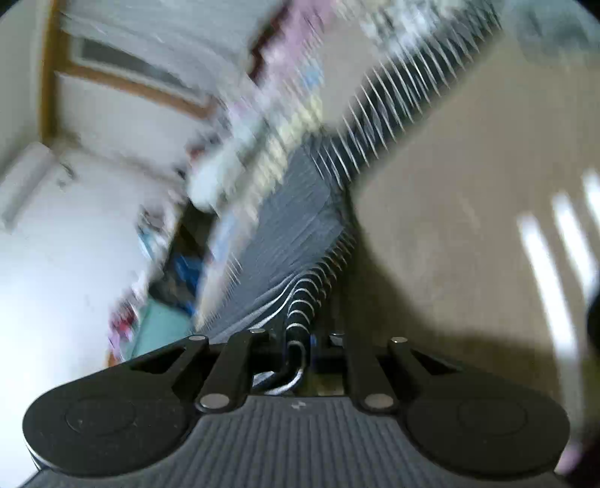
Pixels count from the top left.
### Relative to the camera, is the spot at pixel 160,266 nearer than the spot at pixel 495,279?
no

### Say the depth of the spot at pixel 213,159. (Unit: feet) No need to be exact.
3 ft

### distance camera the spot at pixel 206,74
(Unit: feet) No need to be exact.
5 ft

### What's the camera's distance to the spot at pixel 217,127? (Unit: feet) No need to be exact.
6 ft

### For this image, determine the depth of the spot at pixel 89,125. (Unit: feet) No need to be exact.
6 ft

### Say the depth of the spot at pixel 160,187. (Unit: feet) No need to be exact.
7 ft

